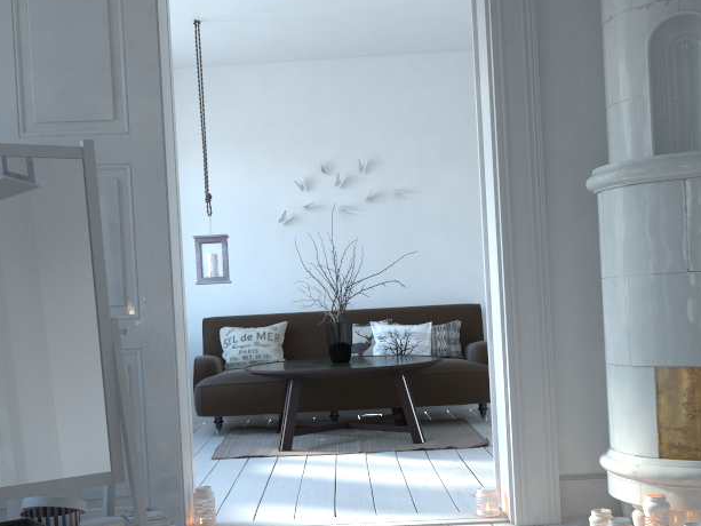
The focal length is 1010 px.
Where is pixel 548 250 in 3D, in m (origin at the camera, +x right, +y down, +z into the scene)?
(0.78, -0.05, 4.03)

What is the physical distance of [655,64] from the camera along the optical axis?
3609mm

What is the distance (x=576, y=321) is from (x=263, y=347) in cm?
380

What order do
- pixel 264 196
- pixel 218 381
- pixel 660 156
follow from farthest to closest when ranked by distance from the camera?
pixel 264 196, pixel 218 381, pixel 660 156

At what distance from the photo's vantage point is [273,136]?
8033 mm

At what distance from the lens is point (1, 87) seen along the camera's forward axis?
12.6ft

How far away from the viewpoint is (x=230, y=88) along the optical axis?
804 cm

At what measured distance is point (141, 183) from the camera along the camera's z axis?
12.9 ft

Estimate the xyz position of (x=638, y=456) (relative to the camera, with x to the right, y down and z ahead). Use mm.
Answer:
(1005, 678, 3561)

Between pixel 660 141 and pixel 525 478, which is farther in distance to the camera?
pixel 525 478

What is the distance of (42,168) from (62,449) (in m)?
0.91

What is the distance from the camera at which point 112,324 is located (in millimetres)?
3314

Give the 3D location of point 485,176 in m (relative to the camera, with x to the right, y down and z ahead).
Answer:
(0.55, -0.35, 4.23)

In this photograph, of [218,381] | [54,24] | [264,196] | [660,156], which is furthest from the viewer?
[264,196]

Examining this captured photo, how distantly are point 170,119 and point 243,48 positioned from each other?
3524 mm

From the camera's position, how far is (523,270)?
3979 millimetres

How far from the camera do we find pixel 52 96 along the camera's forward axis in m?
3.88

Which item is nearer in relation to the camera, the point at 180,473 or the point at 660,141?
the point at 660,141

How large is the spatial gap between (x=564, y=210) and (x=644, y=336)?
71cm

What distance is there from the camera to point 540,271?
398 cm

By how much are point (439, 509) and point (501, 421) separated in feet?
1.69

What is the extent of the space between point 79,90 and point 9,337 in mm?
1188
